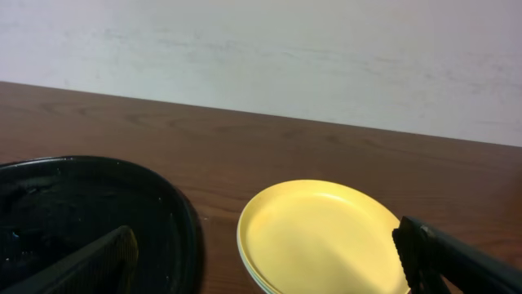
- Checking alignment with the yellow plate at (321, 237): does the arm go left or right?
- right
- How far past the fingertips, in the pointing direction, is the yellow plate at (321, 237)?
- 16.5 centimetres
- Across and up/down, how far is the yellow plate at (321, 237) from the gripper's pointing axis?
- right: 7.3 centimetres and down: 15.4 centimetres
